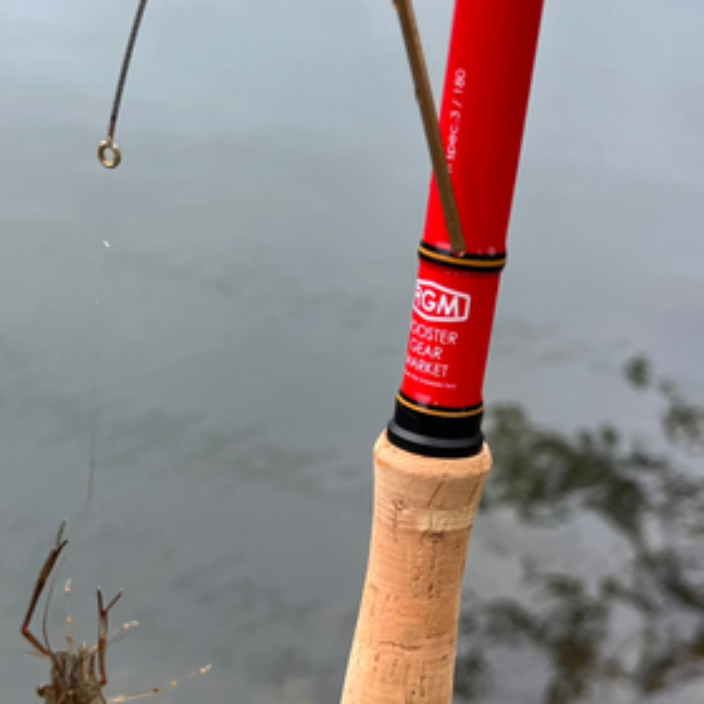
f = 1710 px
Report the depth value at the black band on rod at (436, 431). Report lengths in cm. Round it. approx. 37 centimetres
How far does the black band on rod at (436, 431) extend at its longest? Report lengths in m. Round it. approx. 0.02 metres
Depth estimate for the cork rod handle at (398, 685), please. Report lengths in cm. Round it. approx. 38 centimetres
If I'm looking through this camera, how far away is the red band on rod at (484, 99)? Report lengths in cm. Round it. approx. 35 centimetres
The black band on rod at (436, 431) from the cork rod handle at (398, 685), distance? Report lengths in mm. approx. 57 millimetres
